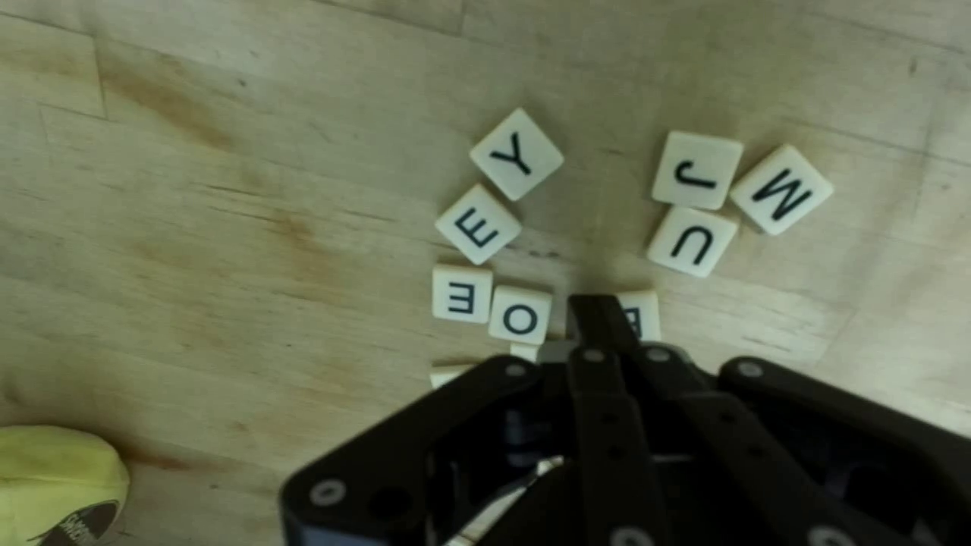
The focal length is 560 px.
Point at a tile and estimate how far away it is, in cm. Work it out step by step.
Position in the image: (517, 156)
Opposite edges: (490, 179), (543, 133)
Apparent size = √((543 - 490)² + (179 - 133)²) = 70 px
Real size ≈ 1.9 cm
Depth = focal length · real size / apparent size = 560 · 1.9 / 70 = 15.2 cm
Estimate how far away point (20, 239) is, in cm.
19.0
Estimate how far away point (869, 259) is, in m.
0.156
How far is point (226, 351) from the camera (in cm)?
20.5
